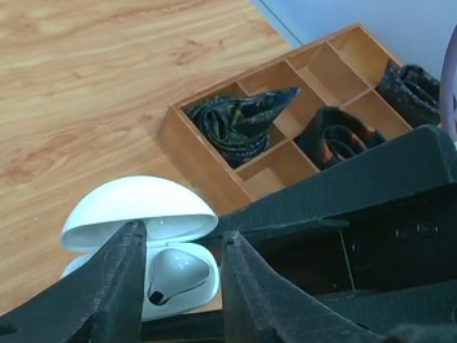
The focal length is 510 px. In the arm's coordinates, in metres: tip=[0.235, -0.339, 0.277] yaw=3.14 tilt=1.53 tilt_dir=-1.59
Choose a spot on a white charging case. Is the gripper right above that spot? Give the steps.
White charging case: at (177, 217)
Going straight down, the gripper lands at: (172, 252)
Error right in the image ~ -0.003 m
Error up in the image ~ 0.005 m
Image right, in the arm's axes = (cos(yaw), sin(yaw)) = (cos(3.14), sin(3.14)) = (-1.000, 0.002)
Image up, in the arm's axes = (-sin(yaw), cos(yaw)) = (-0.002, -1.000)
Move = error right * image right + error up * image up = -0.003 * (-1.000, 0.002) + 0.005 * (-0.002, -1.000) = (0.003, -0.005) m
Goal = tip + move = (0.235, -0.339) + (0.003, -0.005) = (0.238, -0.344) m
Length of the move = sqrt(0.003**2 + (-0.005)**2) = 0.006 m
Lined up (within 0.02 m)? 0.006 < 0.02, so yes
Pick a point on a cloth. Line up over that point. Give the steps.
Cloth: at (335, 134)
Going straight down, the gripper lands at: (172, 252)
Error right in the image ~ 0.227 m
Error up in the image ~ 0.278 m
Image right, in the arm's axes = (cos(yaw), sin(yaw)) = (cos(3.14), sin(3.14)) = (-1.000, 0.002)
Image up, in the arm's axes = (-sin(yaw), cos(yaw)) = (-0.002, -1.000)
Move = error right * image right + error up * image up = 0.227 * (-1.000, 0.002) + 0.278 * (-0.002, -1.000) = (-0.228, -0.278) m
Goal = tip + move = (0.235, -0.339) + (-0.228, -0.278) = (0.007, -0.617) m
Length of the move = sqrt((-0.228)**2 + (-0.278)**2) = 0.360 m
Lined up to begin with (within 0.02 m)? 0.360 >= 0.02, so no
